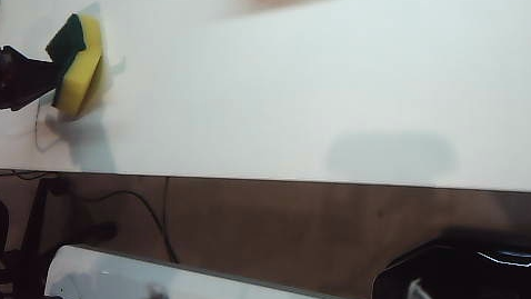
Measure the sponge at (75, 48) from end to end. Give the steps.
Physical size ≈ 11.6 cm
Opposite edges: (53, 104), (88, 15)
Size in the image = √((88 - 53)² + (104 - 15)²) = 96 px
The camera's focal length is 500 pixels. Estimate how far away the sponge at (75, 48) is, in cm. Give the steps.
Depth = focal length · physical size / size in the image = 500 · 11.6 / 96 = 60.4 cm
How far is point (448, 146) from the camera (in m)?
0.34
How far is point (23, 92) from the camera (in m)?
0.56
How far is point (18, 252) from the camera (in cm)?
192.8
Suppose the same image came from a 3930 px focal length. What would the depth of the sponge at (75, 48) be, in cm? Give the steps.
Depth = focal length · physical size / size in the image = 3930 · 11.6 / 96 = 474.9 cm
